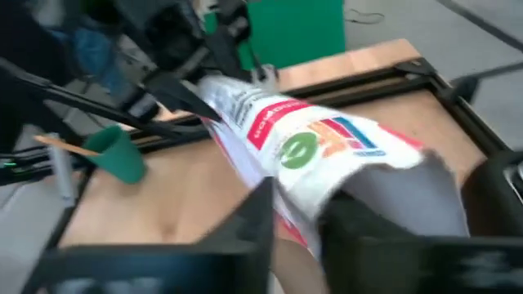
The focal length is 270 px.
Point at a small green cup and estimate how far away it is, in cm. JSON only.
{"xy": [118, 159], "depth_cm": 46.7}
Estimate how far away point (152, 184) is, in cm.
50.7
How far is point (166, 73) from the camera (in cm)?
26.8
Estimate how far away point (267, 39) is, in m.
1.544
